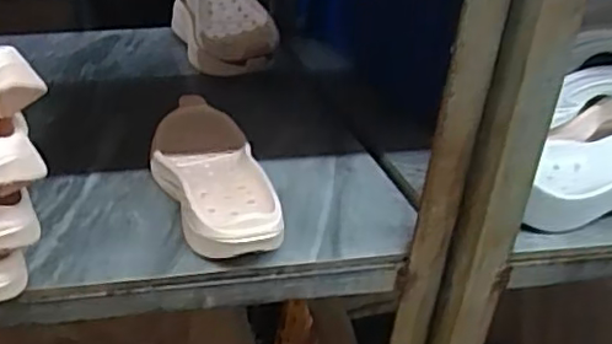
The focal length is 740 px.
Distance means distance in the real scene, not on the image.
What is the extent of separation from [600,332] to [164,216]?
980 mm

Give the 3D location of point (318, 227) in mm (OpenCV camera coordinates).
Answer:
(10, 53, 696)

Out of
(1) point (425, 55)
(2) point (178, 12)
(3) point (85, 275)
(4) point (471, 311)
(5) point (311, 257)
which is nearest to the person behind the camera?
(3) point (85, 275)

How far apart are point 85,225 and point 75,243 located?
3.1 cm

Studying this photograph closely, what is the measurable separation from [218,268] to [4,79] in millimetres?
255

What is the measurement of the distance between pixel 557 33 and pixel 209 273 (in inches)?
12.94

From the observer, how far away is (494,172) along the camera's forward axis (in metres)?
0.65

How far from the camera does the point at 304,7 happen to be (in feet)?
4.02

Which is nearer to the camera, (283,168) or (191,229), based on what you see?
(191,229)

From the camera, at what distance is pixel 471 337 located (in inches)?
28.96

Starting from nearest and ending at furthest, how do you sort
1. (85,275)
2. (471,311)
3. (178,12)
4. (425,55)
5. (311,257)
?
1. (85,275)
2. (311,257)
3. (471,311)
4. (425,55)
5. (178,12)

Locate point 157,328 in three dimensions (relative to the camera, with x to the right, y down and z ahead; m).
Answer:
(-0.295, 0.313, 1.429)

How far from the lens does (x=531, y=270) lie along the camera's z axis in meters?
0.72

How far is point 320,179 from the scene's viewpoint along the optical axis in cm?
77.6

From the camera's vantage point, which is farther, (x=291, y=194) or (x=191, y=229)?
(x=291, y=194)

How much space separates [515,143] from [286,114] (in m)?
0.40

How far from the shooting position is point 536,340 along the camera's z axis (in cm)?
148.8

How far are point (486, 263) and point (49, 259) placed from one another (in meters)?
0.39

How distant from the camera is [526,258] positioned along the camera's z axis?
0.71 metres

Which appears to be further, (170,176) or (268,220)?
(170,176)

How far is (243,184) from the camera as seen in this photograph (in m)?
0.69

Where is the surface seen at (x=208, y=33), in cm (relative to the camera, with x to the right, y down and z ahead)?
(-14.2, -19.8, 105.8)

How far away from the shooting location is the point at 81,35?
1.11 m
